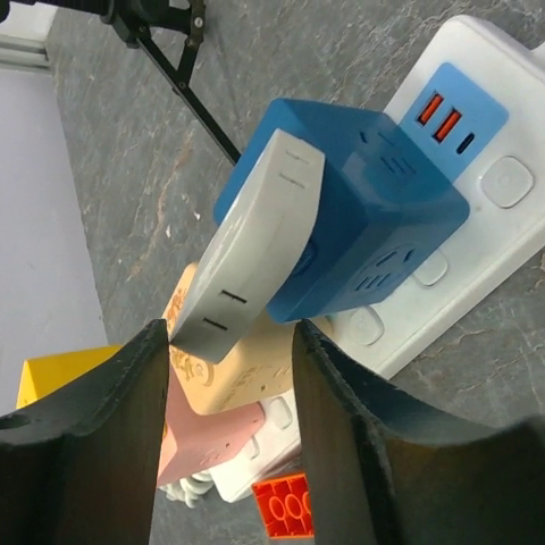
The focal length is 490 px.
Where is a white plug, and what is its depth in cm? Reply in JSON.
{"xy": [257, 245], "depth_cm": 11.7}
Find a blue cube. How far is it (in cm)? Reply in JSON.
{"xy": [369, 193], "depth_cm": 14.6}
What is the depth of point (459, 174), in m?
0.178
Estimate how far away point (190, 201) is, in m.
0.380
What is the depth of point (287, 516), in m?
0.270
